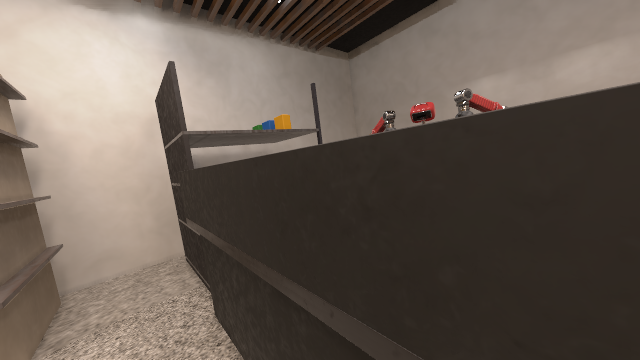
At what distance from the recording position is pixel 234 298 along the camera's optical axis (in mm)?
1258

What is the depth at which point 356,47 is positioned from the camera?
5.174m

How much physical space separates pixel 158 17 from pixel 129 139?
167.8 centimetres

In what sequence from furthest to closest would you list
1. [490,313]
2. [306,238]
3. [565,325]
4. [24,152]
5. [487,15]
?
[487,15] → [24,152] → [306,238] → [490,313] → [565,325]

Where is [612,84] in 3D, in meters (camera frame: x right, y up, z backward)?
(3.446, 1.125, -2.650)

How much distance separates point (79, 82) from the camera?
2.507 m

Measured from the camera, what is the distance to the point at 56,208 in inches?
94.13

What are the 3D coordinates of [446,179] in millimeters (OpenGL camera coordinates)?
(151, 1, -268)

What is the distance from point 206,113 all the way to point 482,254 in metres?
3.781

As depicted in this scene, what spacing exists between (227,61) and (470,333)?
165.86 inches

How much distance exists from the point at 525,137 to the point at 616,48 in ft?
14.004

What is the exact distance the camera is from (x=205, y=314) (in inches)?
70.18

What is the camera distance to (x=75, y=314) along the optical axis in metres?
2.018

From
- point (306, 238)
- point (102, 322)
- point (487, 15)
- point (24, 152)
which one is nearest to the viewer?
point (306, 238)

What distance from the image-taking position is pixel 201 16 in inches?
130.65

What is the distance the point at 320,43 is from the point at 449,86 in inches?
100.74

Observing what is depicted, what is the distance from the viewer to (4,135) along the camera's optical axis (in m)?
1.593

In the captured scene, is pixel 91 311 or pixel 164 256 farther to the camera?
pixel 164 256

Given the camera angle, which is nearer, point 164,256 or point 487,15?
point 164,256

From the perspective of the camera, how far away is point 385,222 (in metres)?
0.343

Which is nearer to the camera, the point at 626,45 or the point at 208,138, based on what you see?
the point at 208,138

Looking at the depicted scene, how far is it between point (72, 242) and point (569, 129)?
12.381 ft

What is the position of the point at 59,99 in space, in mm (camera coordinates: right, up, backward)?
(-2791, 863, -2410)
